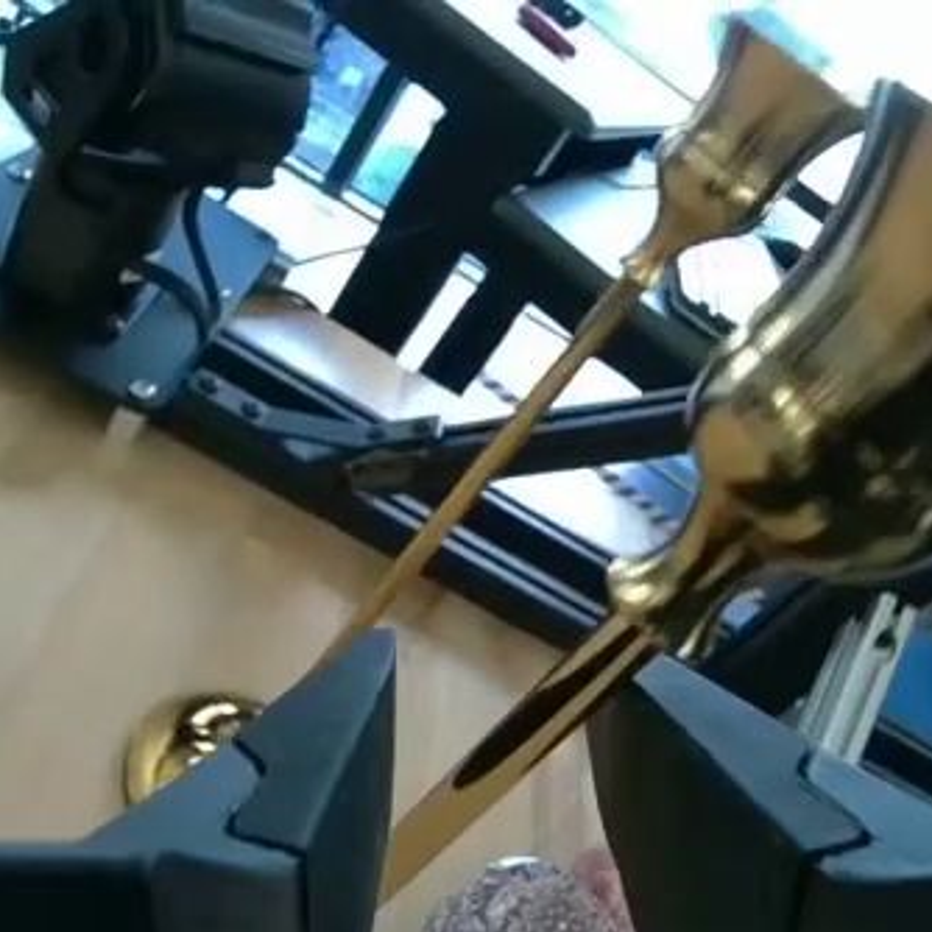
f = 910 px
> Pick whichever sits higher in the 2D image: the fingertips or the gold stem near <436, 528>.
The gold stem near <436, 528>.
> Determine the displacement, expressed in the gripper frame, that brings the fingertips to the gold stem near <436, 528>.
0.1in to the left / 0.8in down / 4.0in forward.
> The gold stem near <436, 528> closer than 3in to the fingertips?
No.
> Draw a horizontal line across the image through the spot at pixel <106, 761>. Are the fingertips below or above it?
Above.
